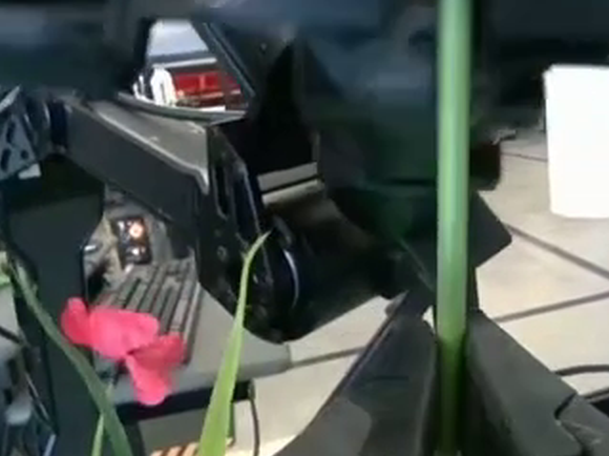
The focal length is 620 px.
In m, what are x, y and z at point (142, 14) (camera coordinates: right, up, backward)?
(-0.026, 0.036, -0.107)

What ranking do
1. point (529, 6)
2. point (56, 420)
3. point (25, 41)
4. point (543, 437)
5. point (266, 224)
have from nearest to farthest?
point (543, 437) → point (529, 6) → point (25, 41) → point (266, 224) → point (56, 420)

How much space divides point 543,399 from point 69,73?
8.9cm

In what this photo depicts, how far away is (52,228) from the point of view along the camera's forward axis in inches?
16.22

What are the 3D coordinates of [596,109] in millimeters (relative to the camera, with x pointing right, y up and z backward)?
(1942, 790, -3905)

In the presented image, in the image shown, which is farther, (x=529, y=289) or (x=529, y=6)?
(x=529, y=289)

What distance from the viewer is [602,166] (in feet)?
13.25

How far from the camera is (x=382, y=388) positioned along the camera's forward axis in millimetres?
75

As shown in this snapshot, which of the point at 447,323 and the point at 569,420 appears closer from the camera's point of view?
the point at 569,420

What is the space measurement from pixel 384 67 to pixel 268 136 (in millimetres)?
112

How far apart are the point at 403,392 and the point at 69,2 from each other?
0.09 meters

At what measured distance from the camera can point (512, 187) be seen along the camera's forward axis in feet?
17.61

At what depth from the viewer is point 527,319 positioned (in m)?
2.95

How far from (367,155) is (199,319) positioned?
0.89 m

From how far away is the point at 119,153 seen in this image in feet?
0.98

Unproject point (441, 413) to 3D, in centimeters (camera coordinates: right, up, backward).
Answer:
(2.0, -2.7, -8.8)

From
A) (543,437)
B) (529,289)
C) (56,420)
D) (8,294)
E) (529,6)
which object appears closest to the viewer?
(543,437)

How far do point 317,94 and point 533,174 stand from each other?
6.00 meters

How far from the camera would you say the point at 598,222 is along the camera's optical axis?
4.22 meters

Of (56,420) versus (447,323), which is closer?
(447,323)

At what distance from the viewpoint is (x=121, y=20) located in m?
0.11

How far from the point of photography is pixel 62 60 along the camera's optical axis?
10.6 cm

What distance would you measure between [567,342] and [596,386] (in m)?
2.16
